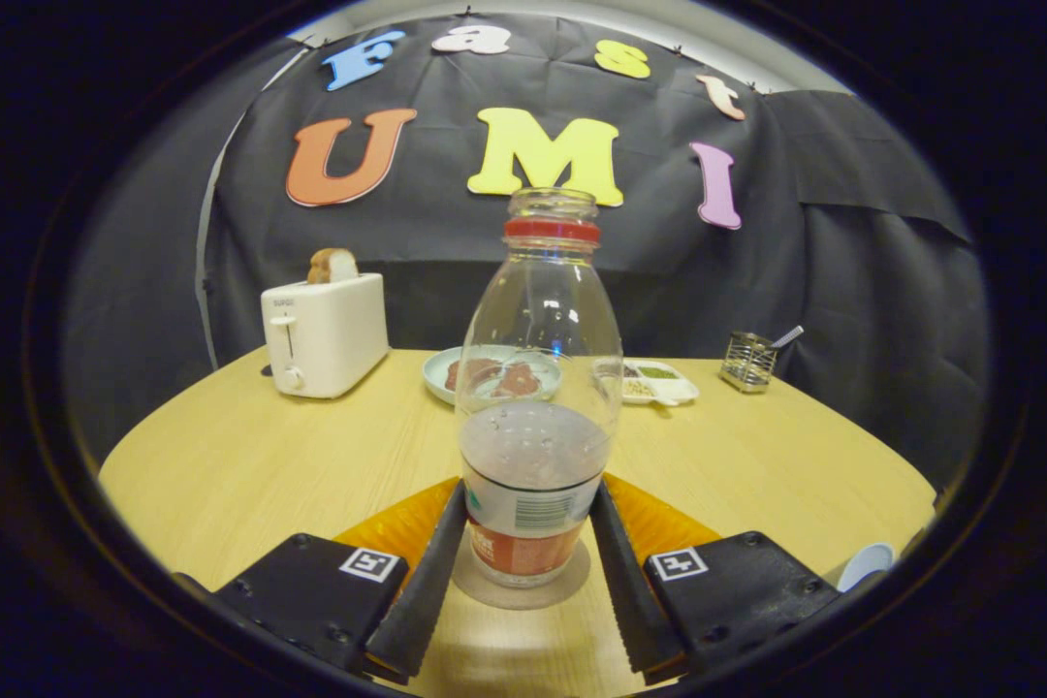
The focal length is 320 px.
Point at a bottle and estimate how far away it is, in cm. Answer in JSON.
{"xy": [537, 396], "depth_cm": 9.3}
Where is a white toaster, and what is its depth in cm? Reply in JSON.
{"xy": [326, 331], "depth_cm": 32.3}
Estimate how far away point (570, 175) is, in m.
0.572
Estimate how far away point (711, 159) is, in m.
0.600
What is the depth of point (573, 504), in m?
0.108
